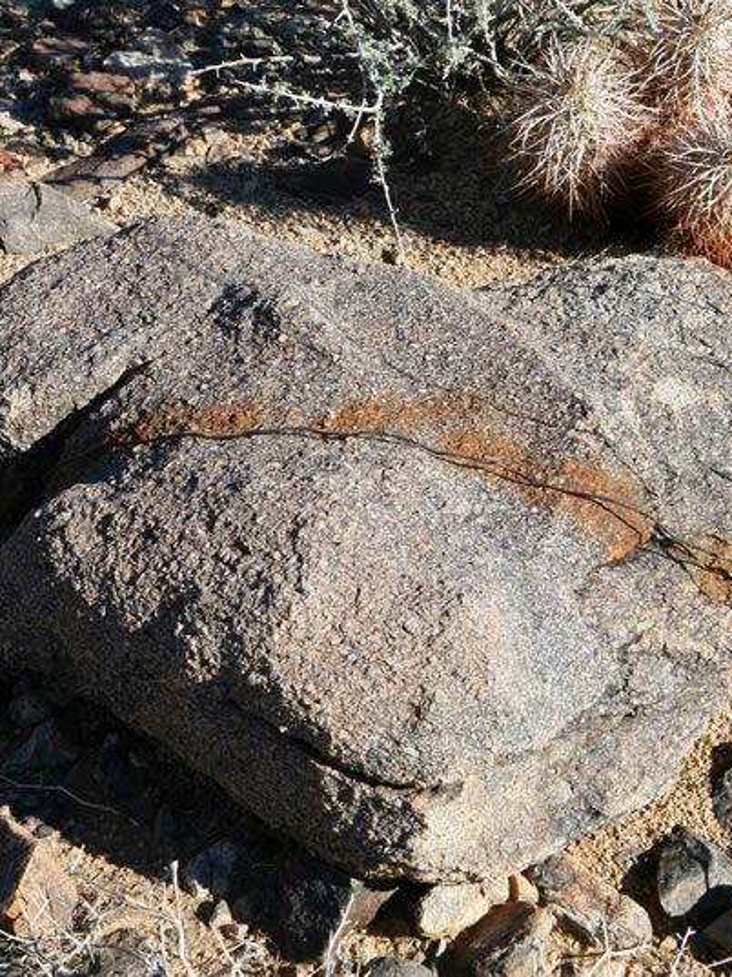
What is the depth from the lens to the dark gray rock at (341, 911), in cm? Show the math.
Edges: (283, 862), (388, 902)
Actual size parallel to the image plane ≈ 22.4 cm
Size in pixels = √((388 − 283)² + (902 − 862)²) = 112 px
Focal length ≈ 1490 px
Depth = focal length × actual size / size in pixels = 1490 × 22.4 / 112 = 298.0 cm
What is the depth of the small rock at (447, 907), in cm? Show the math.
Edges: (413, 909), (489, 909)
Actual size parallel to the image plane ≈ 15.4 cm
Size in pixels = 489 − 413 = 76 px
Depth = focal length × actual size / size in pixels = 1490 × 15.4 / 76 = 301.9 cm
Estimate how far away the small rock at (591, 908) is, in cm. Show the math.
Edges: (534, 868), (644, 945)
Actual size parallel to the image plane ≈ 28.0 cm
Size in pixels = √((644 − 534)² + (945 − 868)²) = 134 px
Depth = focal length × actual size / size in pixels = 1490 × 28.0 / 134 = 311.3 cm
